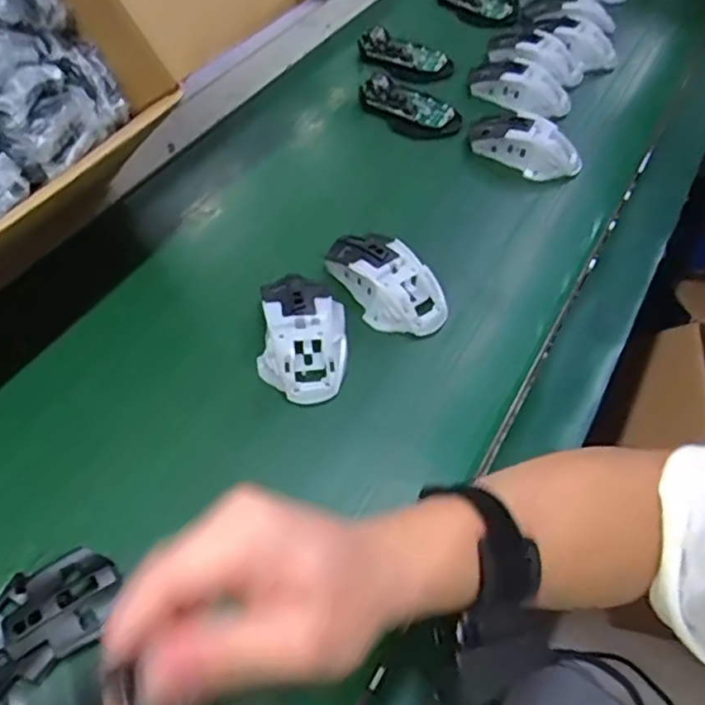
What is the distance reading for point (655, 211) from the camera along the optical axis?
0.61 m

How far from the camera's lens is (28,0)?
1.451 ft

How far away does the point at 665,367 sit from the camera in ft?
3.29

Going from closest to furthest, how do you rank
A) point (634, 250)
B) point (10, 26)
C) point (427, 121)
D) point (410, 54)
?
point (10, 26) < point (634, 250) < point (427, 121) < point (410, 54)

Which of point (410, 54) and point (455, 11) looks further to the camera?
point (455, 11)

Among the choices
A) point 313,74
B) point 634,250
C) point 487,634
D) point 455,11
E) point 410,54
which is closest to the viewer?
point 487,634

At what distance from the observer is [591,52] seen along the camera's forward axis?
750mm

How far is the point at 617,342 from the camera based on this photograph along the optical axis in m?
0.52

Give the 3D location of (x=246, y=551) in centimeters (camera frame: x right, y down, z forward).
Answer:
(-4.2, 8.0, 26.3)

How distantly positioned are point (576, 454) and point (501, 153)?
35.4cm

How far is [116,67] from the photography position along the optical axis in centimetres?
49.4

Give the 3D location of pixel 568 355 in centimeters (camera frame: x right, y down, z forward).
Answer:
(16.8, 0.3, 51.2)

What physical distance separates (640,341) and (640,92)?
0.38 metres

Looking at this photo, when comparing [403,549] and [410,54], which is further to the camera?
[410,54]

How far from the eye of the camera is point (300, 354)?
0.48m

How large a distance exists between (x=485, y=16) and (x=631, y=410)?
2.004ft

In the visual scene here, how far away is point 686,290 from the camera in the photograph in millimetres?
1032

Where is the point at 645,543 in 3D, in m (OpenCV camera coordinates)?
(0.162, 0.106, 0.366)

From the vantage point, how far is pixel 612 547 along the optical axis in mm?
366

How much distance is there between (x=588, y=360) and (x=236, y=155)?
1.01 meters

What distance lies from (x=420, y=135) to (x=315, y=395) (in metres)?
0.35

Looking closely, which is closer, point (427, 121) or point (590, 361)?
point (590, 361)

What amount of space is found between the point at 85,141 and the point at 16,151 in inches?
1.99
